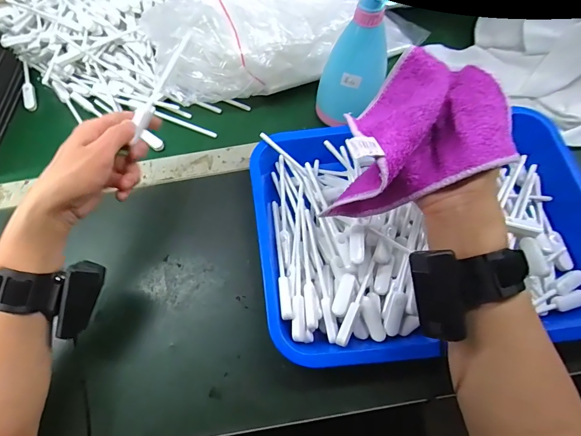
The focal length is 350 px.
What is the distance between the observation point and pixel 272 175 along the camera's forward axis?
44.7 cm

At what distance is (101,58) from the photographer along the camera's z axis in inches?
19.49

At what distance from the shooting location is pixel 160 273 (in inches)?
15.94

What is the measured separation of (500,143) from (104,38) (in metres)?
0.522

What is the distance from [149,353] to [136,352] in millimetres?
16

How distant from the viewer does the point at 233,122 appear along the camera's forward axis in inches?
20.03

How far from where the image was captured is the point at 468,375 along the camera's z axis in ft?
1.024

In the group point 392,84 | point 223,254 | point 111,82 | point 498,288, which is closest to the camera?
point 498,288

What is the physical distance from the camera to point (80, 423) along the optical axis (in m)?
0.340

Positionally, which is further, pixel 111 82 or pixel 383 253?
pixel 111 82

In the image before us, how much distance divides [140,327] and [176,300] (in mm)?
50

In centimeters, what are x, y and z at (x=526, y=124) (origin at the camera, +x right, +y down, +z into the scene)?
(27.8, -11.2, 45.1)

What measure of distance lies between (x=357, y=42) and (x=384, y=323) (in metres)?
0.311

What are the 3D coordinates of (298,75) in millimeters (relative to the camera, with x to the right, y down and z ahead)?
(8, -195, 483)

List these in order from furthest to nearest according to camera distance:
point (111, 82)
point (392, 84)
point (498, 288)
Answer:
point (111, 82)
point (392, 84)
point (498, 288)

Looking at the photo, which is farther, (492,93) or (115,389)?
(115,389)

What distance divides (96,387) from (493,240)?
1.341 ft

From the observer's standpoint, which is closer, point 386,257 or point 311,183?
point 386,257

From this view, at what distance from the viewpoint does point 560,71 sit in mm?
509

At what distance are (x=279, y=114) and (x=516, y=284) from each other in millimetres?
353

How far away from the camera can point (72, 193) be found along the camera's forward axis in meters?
0.294

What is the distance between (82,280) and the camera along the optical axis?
0.311 metres

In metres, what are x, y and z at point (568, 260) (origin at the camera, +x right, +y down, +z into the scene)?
(0.299, 0.046, 0.415)
